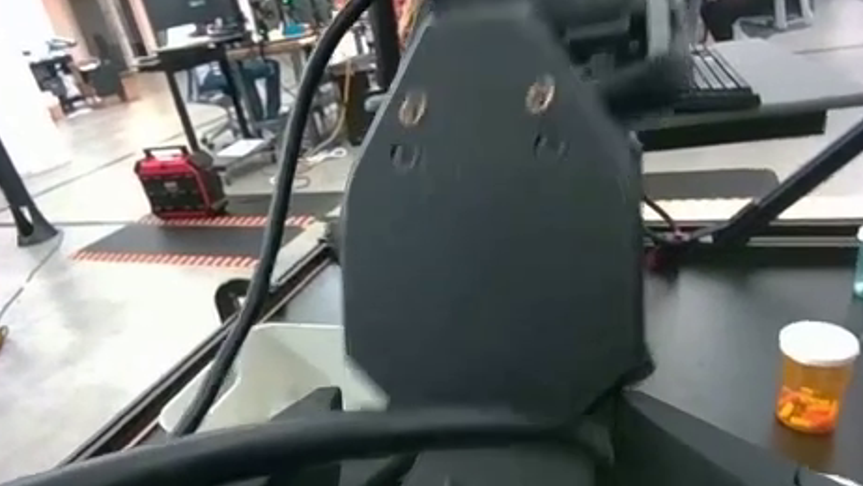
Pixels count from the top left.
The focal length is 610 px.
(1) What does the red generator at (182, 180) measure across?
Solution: Probably around 0.50 m.
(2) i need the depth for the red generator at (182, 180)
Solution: 3.59 m.
